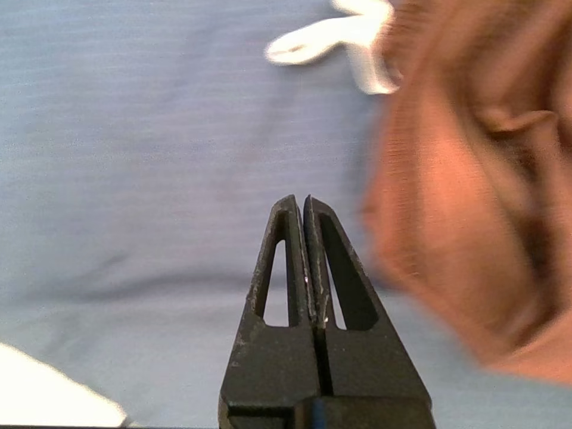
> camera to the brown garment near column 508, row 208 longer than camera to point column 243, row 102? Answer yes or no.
no
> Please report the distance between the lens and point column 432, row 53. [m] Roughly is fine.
Its depth is about 0.15 metres.
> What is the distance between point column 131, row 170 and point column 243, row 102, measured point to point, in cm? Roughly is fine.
Roughly 6 centimetres in a straight line.
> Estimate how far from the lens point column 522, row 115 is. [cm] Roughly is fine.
Maybe 14 centimetres.
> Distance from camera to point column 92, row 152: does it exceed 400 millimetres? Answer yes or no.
no
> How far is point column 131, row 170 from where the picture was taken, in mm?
It's roughly 187 millimetres from the lens.
